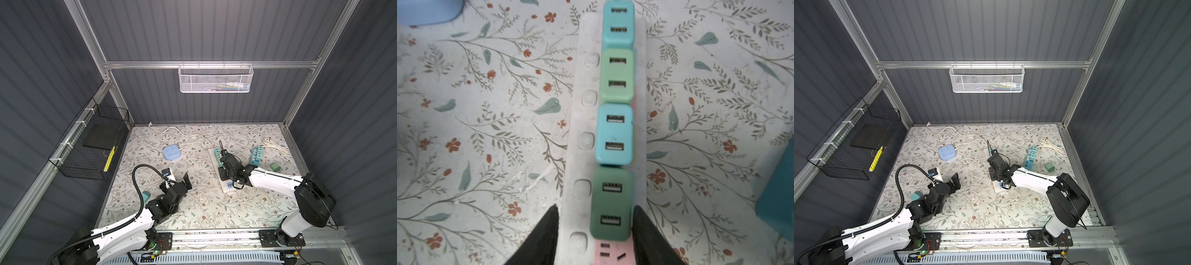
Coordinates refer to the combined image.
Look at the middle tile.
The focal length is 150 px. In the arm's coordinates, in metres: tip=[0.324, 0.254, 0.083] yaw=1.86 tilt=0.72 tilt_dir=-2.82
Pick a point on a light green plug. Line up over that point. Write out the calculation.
Light green plug: pixel (617, 73)
Going straight down, the gripper lands at: (594, 213)
Offset right in the picture ≈ 0.018 m
Offset up in the picture ≈ 0.090 m
Picture right, in the arm's axes = (cos(yaw), sin(yaw)) = (cos(1.86), sin(1.86)) = (-0.285, 0.958)
Picture up, in the arm's axes = (-sin(yaw), cos(yaw)) = (-0.958, -0.285)
Move = offset right × picture right + offset up × picture up = 0.018 × (-0.285, 0.958) + 0.090 × (-0.958, -0.285) = (-0.091, -0.008) m
New position = tip + move = (0.324, 0.254) + (-0.091, -0.008) = (0.233, 0.246) m
Length of the move = √((-0.091)² + (-0.008)²) = 0.091 m
Lined up before moving (within 0.02 m)? 0.091 ≥ 0.02, so no
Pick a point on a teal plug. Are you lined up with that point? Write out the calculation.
Teal plug: pixel (618, 22)
Going straight down, the gripper lands at: (594, 213)
Offset right in the picture ≈ 0.020 m
Offset up in the picture ≈ 0.131 m
Picture right, in the arm's axes = (cos(yaw), sin(yaw)) = (cos(1.86), sin(1.86)) = (-0.285, 0.958)
Picture up, in the arm's axes = (-sin(yaw), cos(yaw)) = (-0.958, -0.285)
Move = offset right × picture right + offset up × picture up = 0.020 × (-0.285, 0.958) + 0.131 × (-0.958, -0.285) = (-0.131, -0.018) m
New position = tip + move = (0.324, 0.254) + (-0.131, -0.018) = (0.193, 0.236) m
Length of the move = √((-0.131)² + (-0.018)²) = 0.132 m
Lined up (within 0.02 m)? 0.132 ≥ 0.02, so no
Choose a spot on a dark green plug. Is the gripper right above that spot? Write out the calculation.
Dark green plug: pixel (611, 201)
Going straight down, the gripper lands at: (594, 213)
Offset right in the picture ≈ 0.011 m
Offset up in the picture ≈ 0.007 m
Picture right, in the arm's axes = (cos(yaw), sin(yaw)) = (cos(1.86), sin(1.86)) = (-0.285, 0.958)
Picture up, in the arm's axes = (-sin(yaw), cos(yaw)) = (-0.958, -0.285)
Move = offset right × picture right + offset up × picture up = 0.011 × (-0.285, 0.958) + 0.007 × (-0.958, -0.285) = (-0.010, 0.009) m
New position = tip + move = (0.324, 0.254) + (-0.010, 0.009) = (0.314, 0.263) m
Length of the move = √((-0.010)² + 0.009²) = 0.013 m
Lined up (within 0.02 m)? 0.013 < 0.02, so yes
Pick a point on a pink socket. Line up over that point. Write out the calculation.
Pink socket: pixel (609, 252)
Going straight down, the gripper lands at: (594, 213)
Offset right in the picture ≈ 0.011 m
Offset up in the picture ≈ -0.039 m
Picture right, in the arm's axes = (cos(yaw), sin(yaw)) = (cos(1.86), sin(1.86)) = (-0.285, 0.958)
Picture up, in the arm's axes = (-sin(yaw), cos(yaw)) = (-0.958, -0.285)
Move = offset right × picture right + offset up × picture up = 0.011 × (-0.285, 0.958) + (-0.039) × (-0.958, -0.285) = (0.034, 0.022) m
New position = tip + move = (0.324, 0.254) + (0.034, 0.022) = (0.358, 0.276) m
Length of the move = √(0.034² + 0.022²) = 0.040 m
Lined up before moving (within 0.02 m)? 0.040 ≥ 0.02, so no
